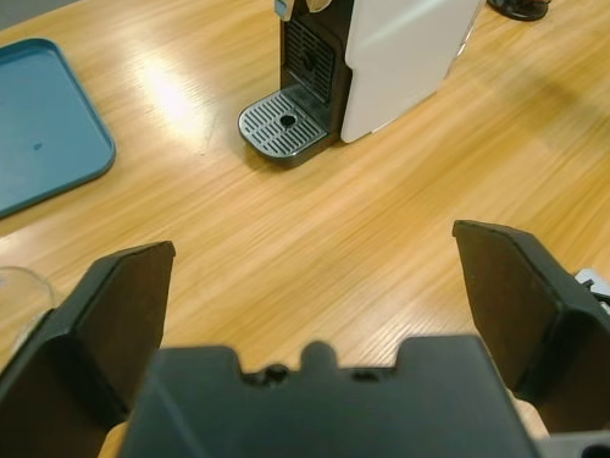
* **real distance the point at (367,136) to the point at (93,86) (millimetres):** 333
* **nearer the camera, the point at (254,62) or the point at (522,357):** point at (522,357)
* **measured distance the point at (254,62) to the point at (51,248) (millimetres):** 330
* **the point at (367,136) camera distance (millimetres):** 451
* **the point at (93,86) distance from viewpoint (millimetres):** 454
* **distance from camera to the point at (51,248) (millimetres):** 342
